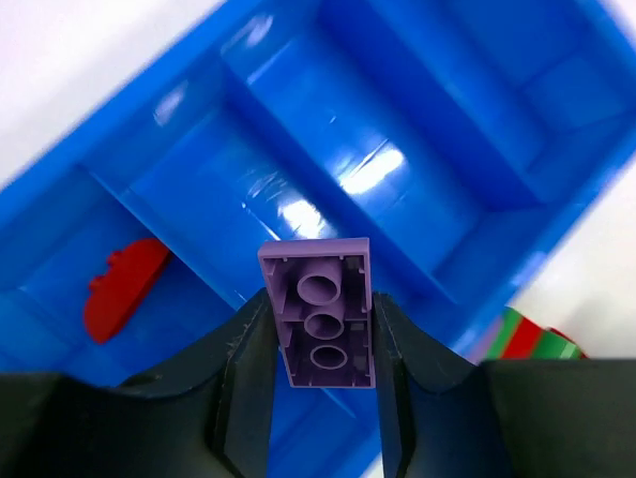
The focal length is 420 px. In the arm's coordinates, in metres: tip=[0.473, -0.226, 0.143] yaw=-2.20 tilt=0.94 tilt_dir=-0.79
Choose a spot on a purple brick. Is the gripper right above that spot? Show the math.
Purple brick: at (316, 278)
Going straight down, the gripper lands at: (326, 299)
Gap right in the picture: about -0.006 m
Gap up in the picture: about 0.008 m
Picture right, in the arm's axes = (cos(yaw), sin(yaw)) = (cos(-2.20), sin(-2.20)) = (-0.589, -0.808)
Picture up, in the arm's axes = (-sin(yaw), cos(yaw)) = (0.808, -0.589)
Move = gap right * picture right + gap up * picture up = -0.006 * (-0.589, -0.808) + 0.008 * (0.808, -0.589) = (0.010, 0.000) m
Target = tip + move = (0.473, -0.226) + (0.010, 0.000) = (0.483, -0.226) m
Distance to move = sqrt(0.010^2 + 0.000^2) = 0.010 m
Lined up (within 0.02 m)? 0.010 < 0.02, so yes
